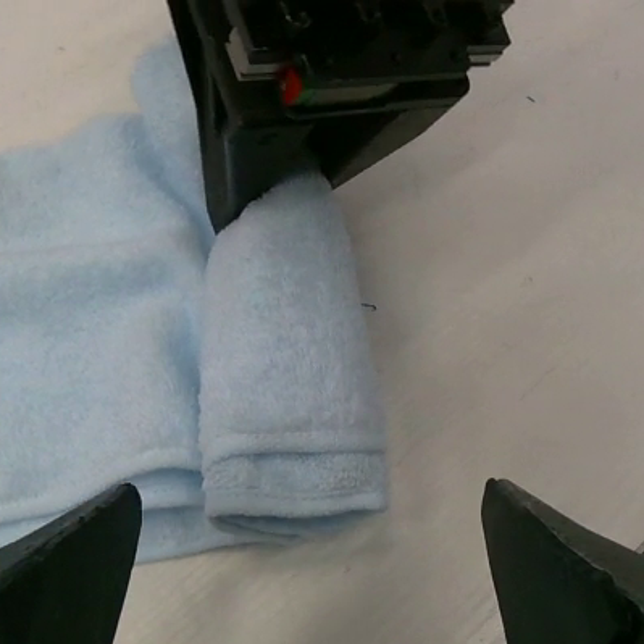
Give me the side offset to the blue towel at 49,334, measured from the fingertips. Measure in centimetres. Left by 10.1 cm
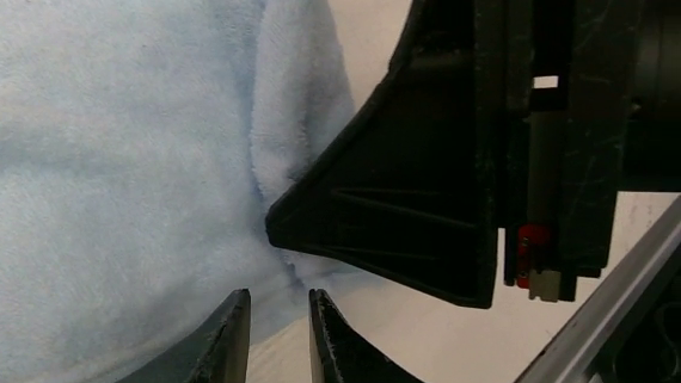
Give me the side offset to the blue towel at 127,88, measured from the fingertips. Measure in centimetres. Left by 5.0 cm
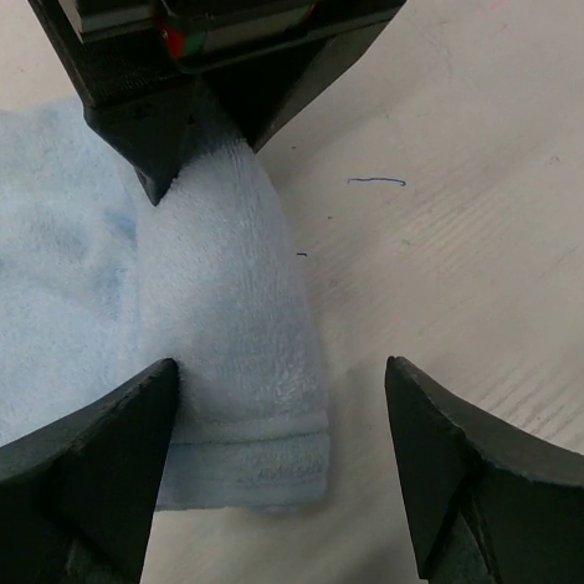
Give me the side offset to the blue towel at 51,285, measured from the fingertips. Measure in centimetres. Left by 8.3 cm
